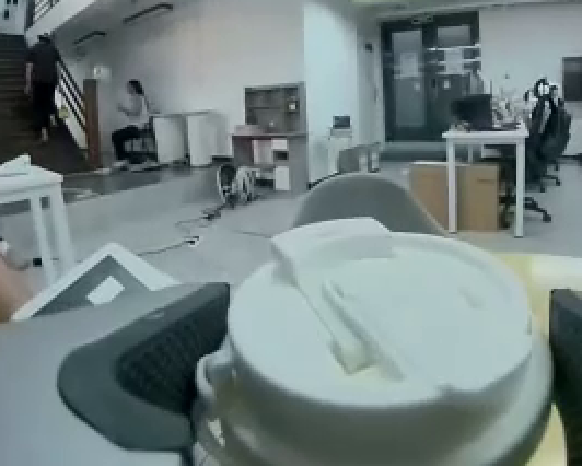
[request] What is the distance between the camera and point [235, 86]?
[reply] It's roughly 434.2cm from the lens.
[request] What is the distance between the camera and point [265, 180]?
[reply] It's roughly 421.0cm from the lens.
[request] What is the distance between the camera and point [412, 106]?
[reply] It's roughly 485.6cm from the lens.
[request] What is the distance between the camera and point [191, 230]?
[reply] It's roughly 327.4cm from the lens.
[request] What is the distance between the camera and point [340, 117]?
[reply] It's roughly 387.0cm from the lens.
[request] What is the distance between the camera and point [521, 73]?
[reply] It's roughly 372.9cm from the lens.
